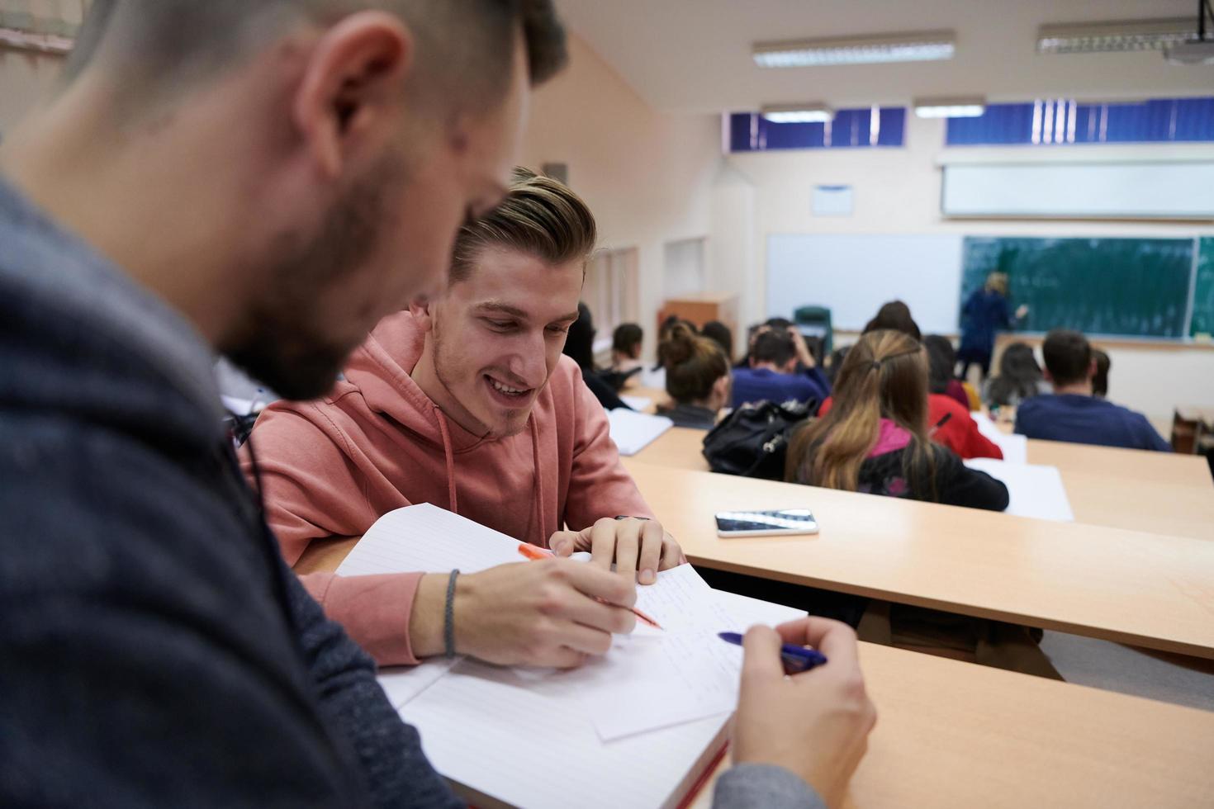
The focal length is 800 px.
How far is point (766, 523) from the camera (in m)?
1.823
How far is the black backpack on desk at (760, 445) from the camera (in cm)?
269.9
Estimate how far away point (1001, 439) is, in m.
3.260
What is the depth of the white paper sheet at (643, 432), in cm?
308.8
